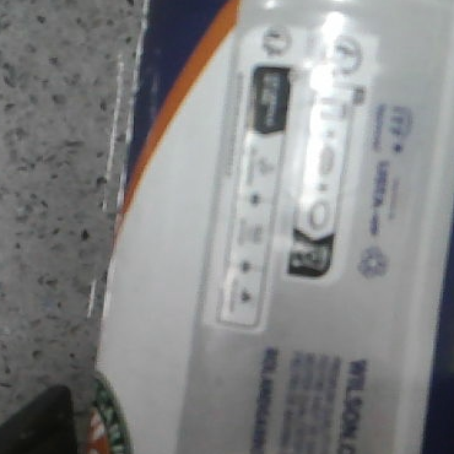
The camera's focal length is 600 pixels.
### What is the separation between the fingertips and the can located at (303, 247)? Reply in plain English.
The can located at (303, 247) sits 47 mm from the gripper's fingertips.

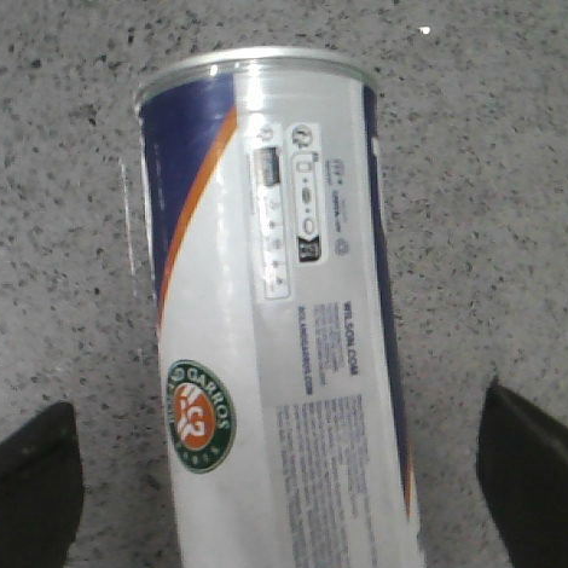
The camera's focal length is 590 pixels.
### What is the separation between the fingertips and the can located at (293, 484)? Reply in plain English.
The can located at (293, 484) sits 38 mm from the gripper's fingertips.

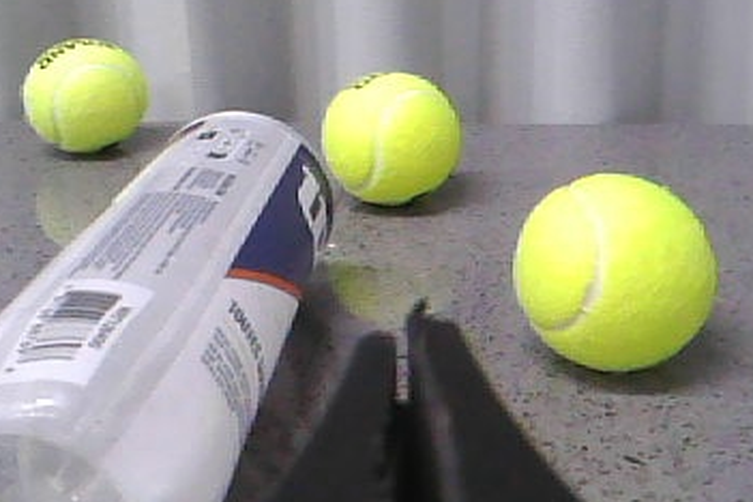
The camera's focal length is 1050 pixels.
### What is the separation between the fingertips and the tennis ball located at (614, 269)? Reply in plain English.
The tennis ball located at (614, 269) sits 226 mm from the gripper's fingertips.

